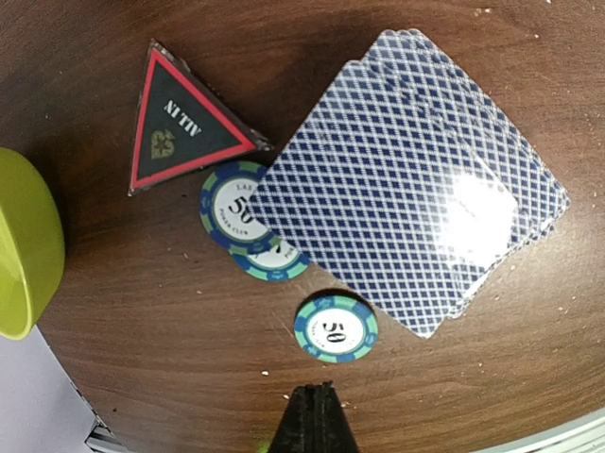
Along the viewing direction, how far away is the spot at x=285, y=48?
~10.7 centimeters
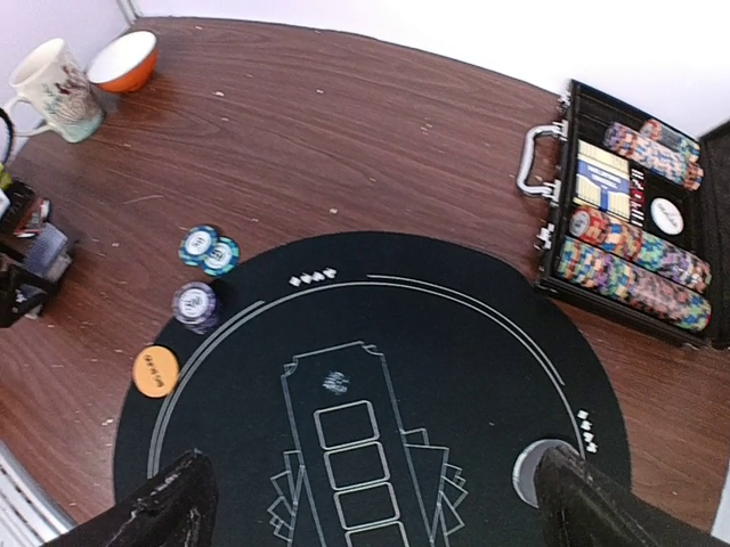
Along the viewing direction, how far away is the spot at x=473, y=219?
~37.1 centimeters
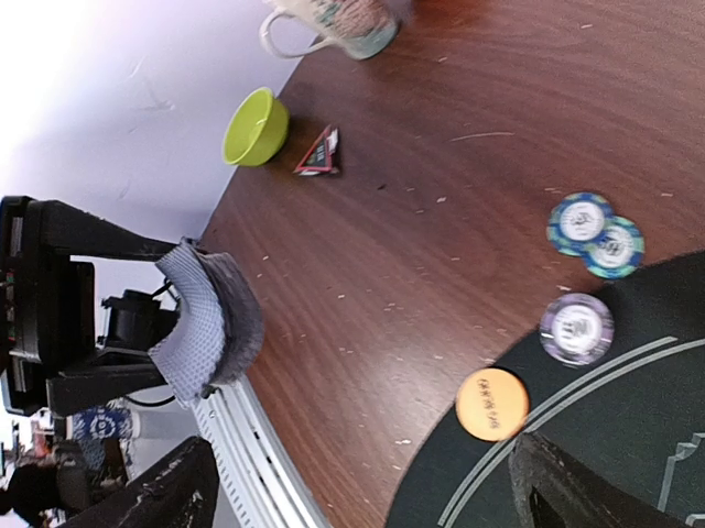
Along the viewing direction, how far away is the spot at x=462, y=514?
~21.4 centimeters
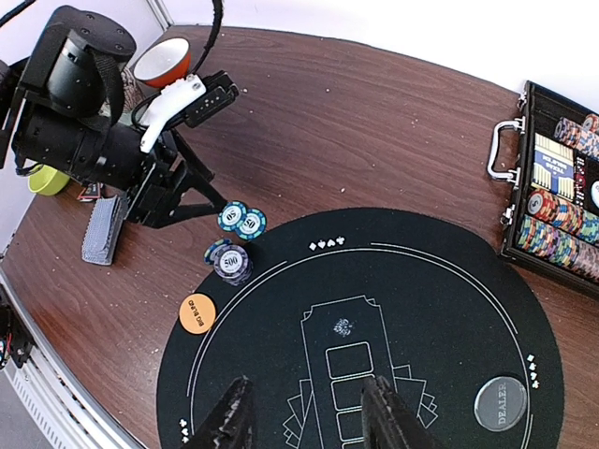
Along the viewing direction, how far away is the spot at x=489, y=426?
~24.9 centimeters
